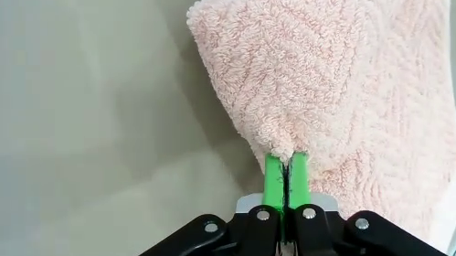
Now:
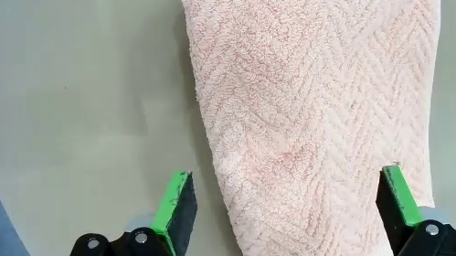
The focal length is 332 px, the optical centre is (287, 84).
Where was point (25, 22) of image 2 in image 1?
out of view
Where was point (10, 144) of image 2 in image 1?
out of view
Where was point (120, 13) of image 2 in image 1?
out of view
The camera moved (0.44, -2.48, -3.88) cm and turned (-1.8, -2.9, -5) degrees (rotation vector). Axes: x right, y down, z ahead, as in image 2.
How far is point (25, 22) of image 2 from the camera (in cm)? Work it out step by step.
Same point in image 1: out of view, so can't triangulate
Depth by eye ≈ 13.6 cm
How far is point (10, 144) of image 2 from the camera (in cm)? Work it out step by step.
Same point in image 1: out of view, so can't triangulate
Depth by eye ≈ 13.5 cm
